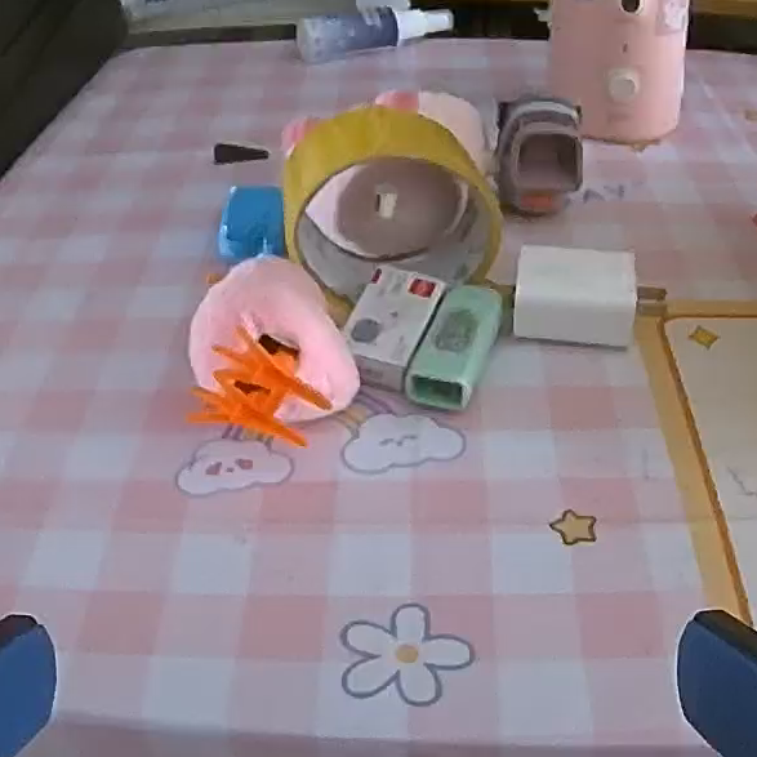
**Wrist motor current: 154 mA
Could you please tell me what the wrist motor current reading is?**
It is 154 mA.

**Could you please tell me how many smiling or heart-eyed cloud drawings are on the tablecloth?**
There are two cloud drawings.

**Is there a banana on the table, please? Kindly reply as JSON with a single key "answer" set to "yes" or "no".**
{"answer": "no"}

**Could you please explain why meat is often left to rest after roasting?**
Resting lets the juices settle back through the meat, so less is lost when it is carved.

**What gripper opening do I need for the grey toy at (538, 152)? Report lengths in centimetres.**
4.5

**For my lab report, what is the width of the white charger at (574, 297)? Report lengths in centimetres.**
5.2

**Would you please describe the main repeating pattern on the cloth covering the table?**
The cloth has a pink and white checked pattern.

